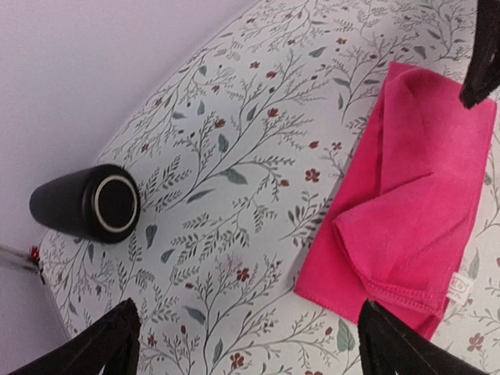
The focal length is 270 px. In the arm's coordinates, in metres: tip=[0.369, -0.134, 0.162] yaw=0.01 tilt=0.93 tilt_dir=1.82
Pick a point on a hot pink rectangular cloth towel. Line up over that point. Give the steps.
Hot pink rectangular cloth towel: at (389, 244)
Going straight down, the gripper lands at: (300, 307)
Gap right in the picture ≈ 0.085 m
Gap up in the picture ≈ 0.047 m
Picture right, in the arm's axes = (cos(yaw), sin(yaw)) = (cos(0.01), sin(0.01)) = (1.000, 0.010)
Picture up, in the arm's axes = (-sin(yaw), cos(yaw)) = (-0.010, 1.000)
Move = gap right * picture right + gap up * picture up = 0.085 * (1.000, 0.010) + 0.047 * (-0.010, 1.000) = (0.085, 0.048) m
New position = tip + move = (0.369, -0.134) + (0.085, 0.048) = (0.454, -0.086) m
Distance to move = sqrt(0.085^2 + 0.048^2) = 0.098 m
Already lined up (within 0.02 m)? 0.098 >= 0.02, so no
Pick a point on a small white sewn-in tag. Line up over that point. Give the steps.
Small white sewn-in tag: at (461, 285)
Going straight down, the gripper lands at: (300, 307)
Gap right in the picture ≈ 0.157 m
Gap up in the picture ≈ -0.002 m
Picture right, in the arm's axes = (cos(yaw), sin(yaw)) = (cos(0.01), sin(0.01)) = (1.000, 0.010)
Picture up, in the arm's axes = (-sin(yaw), cos(yaw)) = (-0.010, 1.000)
Move = gap right * picture right + gap up * picture up = 0.157 * (1.000, 0.010) + (-0.002) * (-0.010, 1.000) = (0.157, 0.000) m
New position = tip + move = (0.369, -0.134) + (0.157, 0.000) = (0.526, -0.134) m
Distance to move = sqrt(0.157^2 + 0.000^2) = 0.157 m
Already lined up (within 0.02 m)? 0.157 >= 0.02, so no
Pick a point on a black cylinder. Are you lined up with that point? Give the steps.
Black cylinder: at (92, 203)
Going straight down, the gripper lands at: (300, 307)
Gap right in the picture ≈ -0.204 m
Gap up in the picture ≈ 0.099 m
Picture right, in the arm's axes = (cos(yaw), sin(yaw)) = (cos(0.01), sin(0.01)) = (1.000, 0.010)
Picture up, in the arm's axes = (-sin(yaw), cos(yaw)) = (-0.010, 1.000)
Move = gap right * picture right + gap up * picture up = -0.204 * (1.000, 0.010) + 0.099 * (-0.010, 1.000) = (-0.205, 0.097) m
New position = tip + move = (0.369, -0.134) + (-0.205, 0.097) = (0.164, -0.037) m
Distance to move = sqrt((-0.205)^2 + 0.097^2) = 0.227 m
Lined up (within 0.02 m)? 0.227 >= 0.02, so no
